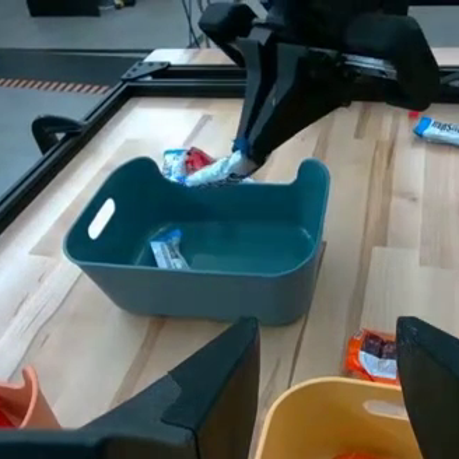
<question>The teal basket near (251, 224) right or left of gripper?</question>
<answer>left</answer>
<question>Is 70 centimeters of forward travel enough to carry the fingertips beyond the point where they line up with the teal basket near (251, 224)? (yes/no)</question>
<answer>yes</answer>
